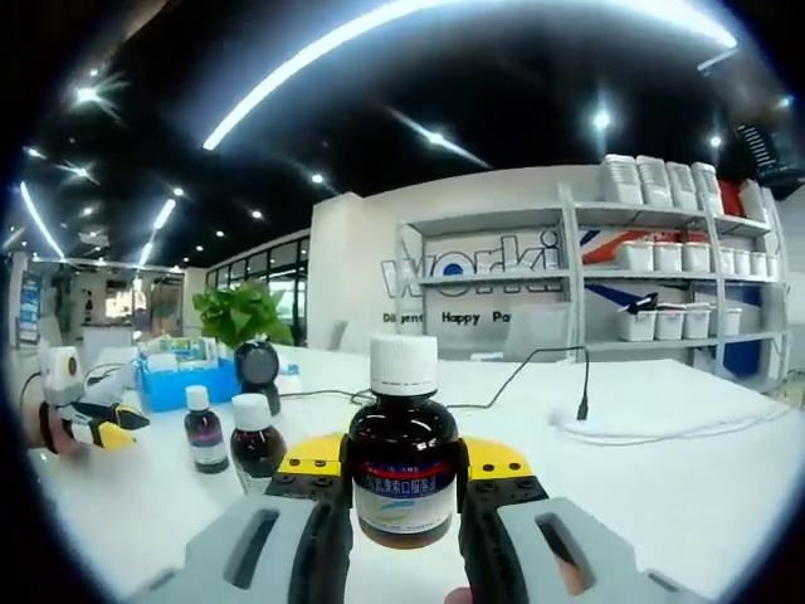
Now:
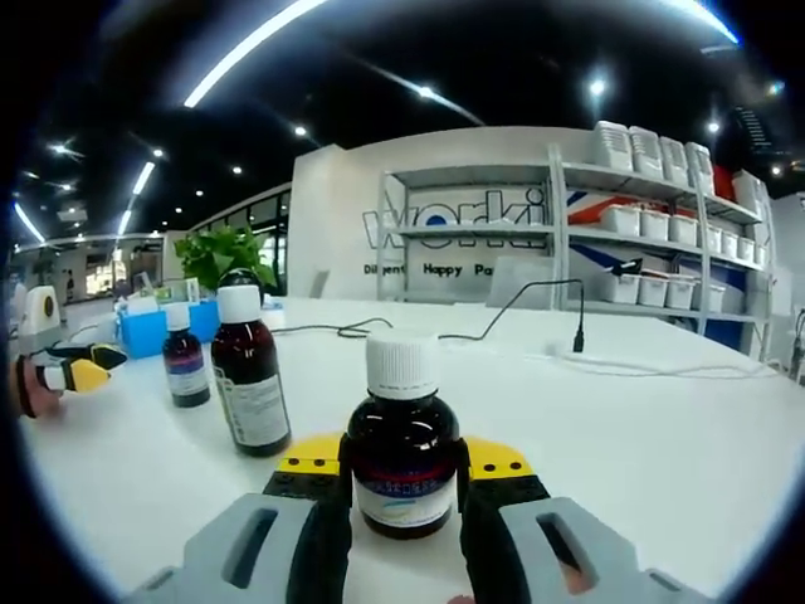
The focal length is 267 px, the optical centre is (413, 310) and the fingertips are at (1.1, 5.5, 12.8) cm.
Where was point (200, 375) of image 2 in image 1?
[220, 448]
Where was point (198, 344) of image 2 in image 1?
[217, 420]
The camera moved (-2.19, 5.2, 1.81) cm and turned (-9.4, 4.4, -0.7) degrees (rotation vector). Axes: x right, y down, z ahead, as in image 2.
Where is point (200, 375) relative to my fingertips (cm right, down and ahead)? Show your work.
Same point in image 1: (220, 448)
Lens distortion: too large to triangulate
Depth ~ 19.9 cm
Right of the camera ~ -21.4 cm
Down from the camera ~ 6.6 cm
From the fingertips = (right, down, depth) - fingertips = (-21.4, 6.6, 19.9) - (1.1, 5.5, 12.8) = (-22.5, 1.1, 7.1) cm
Between the fingers? no
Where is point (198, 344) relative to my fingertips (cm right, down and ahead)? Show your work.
Same point in image 1: (217, 420)
Lens distortion: too large to triangulate
Depth ~ 20.3 cm
Right of the camera ~ -21.7 cm
Down from the camera ~ 3.4 cm
From the fingertips = (right, down, depth) - fingertips = (-21.7, 3.4, 20.3) - (1.1, 5.5, 12.8) = (-22.8, -2.1, 7.5) cm
Between the fingers? no
